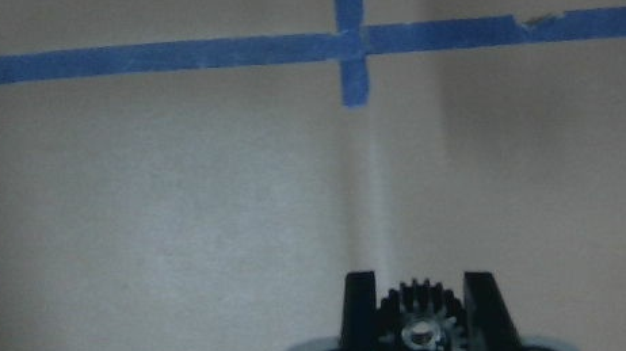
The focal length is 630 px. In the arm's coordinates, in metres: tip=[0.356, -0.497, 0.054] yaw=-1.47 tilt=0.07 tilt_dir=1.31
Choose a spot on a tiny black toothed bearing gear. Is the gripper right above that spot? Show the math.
Tiny black toothed bearing gear: at (422, 319)
Spot straight below the gripper: (418, 233)
Error right in the picture ≈ 0.000 m
Error up in the picture ≈ 0.008 m (measured in the arm's xy plane; from this camera angle, the point appears below the landing spot)
Picture right, in the arm's axes = (cos(yaw), sin(yaw)) = (cos(-1.47), sin(-1.47)) = (0.101, -0.995)
Picture up, in the arm's axes = (-sin(yaw), cos(yaw)) = (0.995, 0.101)
Move = error right * picture right + error up * picture up = 0.000 * (0.101, -0.995) + 0.008 * (0.995, 0.101) = (0.008, 0.001) m
Target = tip + move = (0.356, -0.497) + (0.008, 0.001) = (0.364, -0.496) m
Length of the move = sqrt(0.008^2 + 0.001^2) = 0.008 m
Lined up (within 0.02 m)? 0.008 < 0.02, so yes
